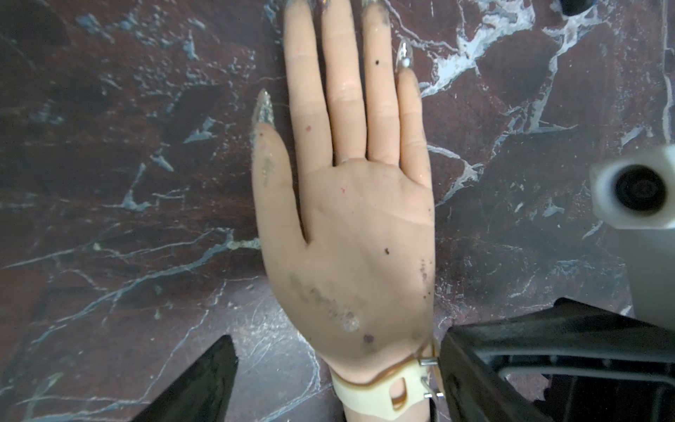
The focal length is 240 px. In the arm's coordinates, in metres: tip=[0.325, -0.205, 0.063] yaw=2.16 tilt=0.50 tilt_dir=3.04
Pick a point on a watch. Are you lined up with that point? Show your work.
Watch: pixel (379, 391)
Spot straight below the gripper: (329, 330)
Gap right in the picture ≈ 0.024 m
Gap up in the picture ≈ -0.032 m
Picture right, in the arm's axes = (cos(yaw), sin(yaw)) = (cos(2.16), sin(2.16)) = (-0.556, 0.831)
Picture up, in the arm's axes = (-sin(yaw), cos(yaw)) = (-0.831, -0.556)
Move = gap right · picture right + gap up · picture up = 0.024 · (-0.556, 0.831) + (-0.032) · (-0.831, -0.556) = (0.013, 0.038) m
New position = tip + move = (0.325, -0.205) + (0.013, 0.038) = (0.338, -0.167) m
Distance to move = √(0.013² + 0.038²) = 0.040 m
Lined up (within 0.02 m)? 0.040 ≥ 0.02, so no
